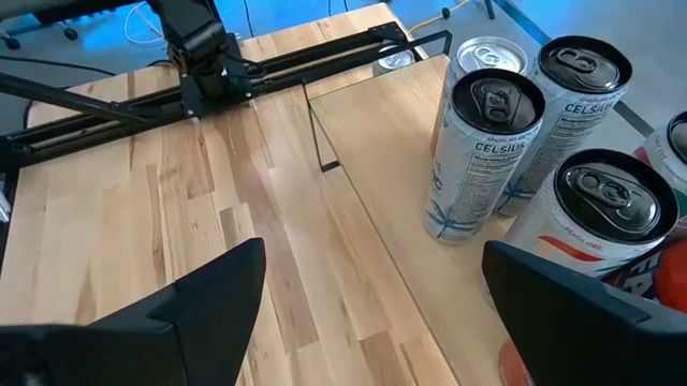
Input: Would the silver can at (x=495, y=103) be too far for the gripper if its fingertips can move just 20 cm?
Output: no
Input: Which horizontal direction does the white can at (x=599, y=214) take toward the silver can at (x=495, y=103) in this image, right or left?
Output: left
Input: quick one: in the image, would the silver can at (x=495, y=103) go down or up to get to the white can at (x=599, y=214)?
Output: down
